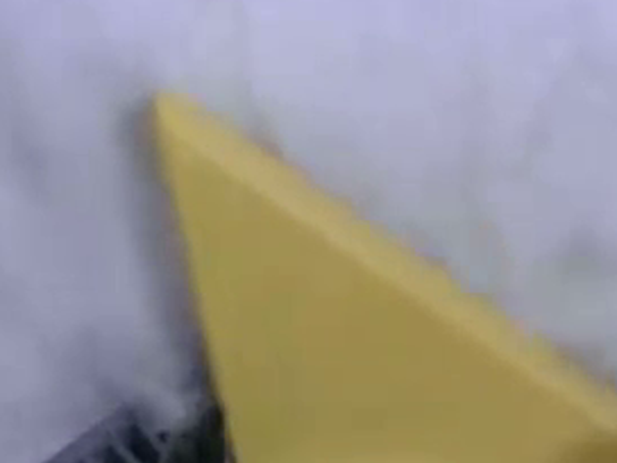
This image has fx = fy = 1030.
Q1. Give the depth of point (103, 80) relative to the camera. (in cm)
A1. Maybe 9.9 cm.

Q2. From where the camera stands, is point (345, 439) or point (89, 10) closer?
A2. Going with point (89, 10).

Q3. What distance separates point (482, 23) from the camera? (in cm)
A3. Roughly 9.7 cm.

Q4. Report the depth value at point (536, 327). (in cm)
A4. Somewhere near 11.6 cm.

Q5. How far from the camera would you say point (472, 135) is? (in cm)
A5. It's 10.3 cm away.

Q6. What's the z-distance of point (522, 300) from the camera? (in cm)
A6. The camera is 11.4 cm from point (522, 300).

